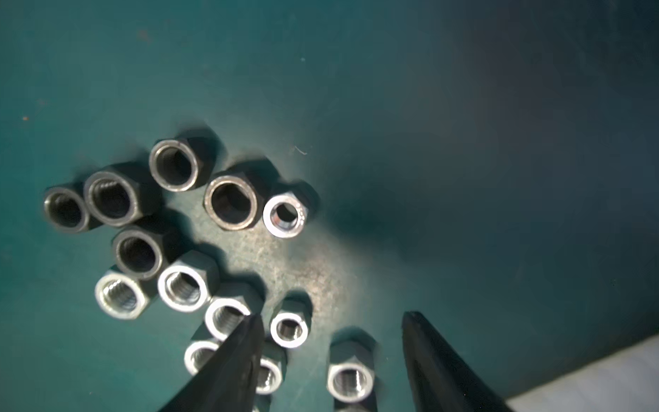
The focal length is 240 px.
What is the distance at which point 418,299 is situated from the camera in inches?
4.82

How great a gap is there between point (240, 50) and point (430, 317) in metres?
0.147

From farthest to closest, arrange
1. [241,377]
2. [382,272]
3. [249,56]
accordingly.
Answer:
1. [382,272]
2. [249,56]
3. [241,377]

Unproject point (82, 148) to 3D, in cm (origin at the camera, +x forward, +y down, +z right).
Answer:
(10.5, -2.4, -11.2)

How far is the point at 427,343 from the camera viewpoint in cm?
7.8

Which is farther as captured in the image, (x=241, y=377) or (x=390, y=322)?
(x=390, y=322)

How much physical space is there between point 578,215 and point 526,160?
0.037 m

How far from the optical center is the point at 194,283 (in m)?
0.119

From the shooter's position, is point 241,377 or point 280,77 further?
point 280,77

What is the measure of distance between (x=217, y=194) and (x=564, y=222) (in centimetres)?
15.9

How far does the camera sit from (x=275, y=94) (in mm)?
100

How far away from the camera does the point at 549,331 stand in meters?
0.127

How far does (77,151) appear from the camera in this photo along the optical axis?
0.345ft

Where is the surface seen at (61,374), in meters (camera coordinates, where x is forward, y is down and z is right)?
(0.134, 0.090, -0.153)

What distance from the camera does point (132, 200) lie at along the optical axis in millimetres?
98

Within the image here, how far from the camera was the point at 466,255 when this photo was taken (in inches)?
4.60

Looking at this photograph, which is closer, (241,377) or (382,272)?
(241,377)

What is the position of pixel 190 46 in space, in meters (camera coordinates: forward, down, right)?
(0.095, -0.061, -0.057)

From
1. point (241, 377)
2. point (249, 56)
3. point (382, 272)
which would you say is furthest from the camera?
point (382, 272)

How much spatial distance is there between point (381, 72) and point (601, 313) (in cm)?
15.9

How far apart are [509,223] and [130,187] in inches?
6.66

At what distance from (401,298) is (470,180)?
6.2 centimetres

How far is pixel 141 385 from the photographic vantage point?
136mm
